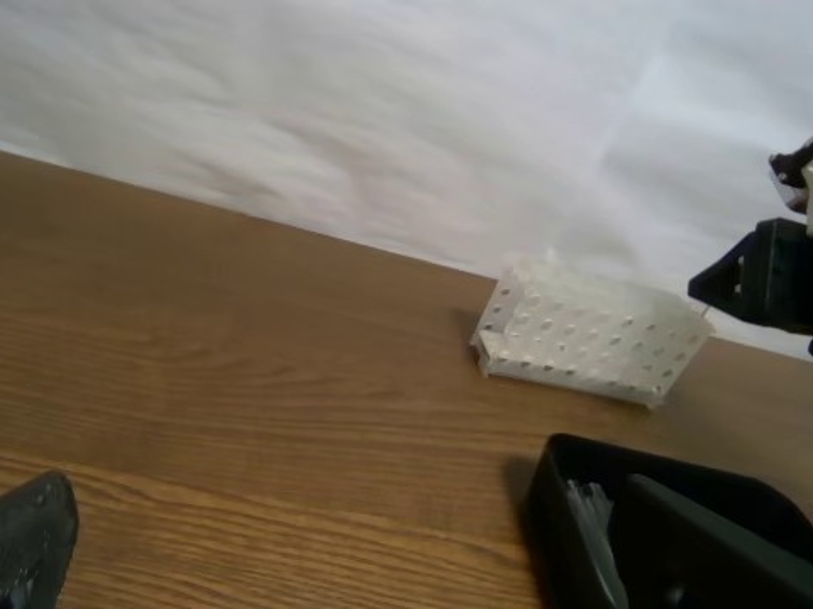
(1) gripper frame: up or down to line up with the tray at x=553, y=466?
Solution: down
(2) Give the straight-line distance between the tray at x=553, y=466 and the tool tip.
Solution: 27.2 cm
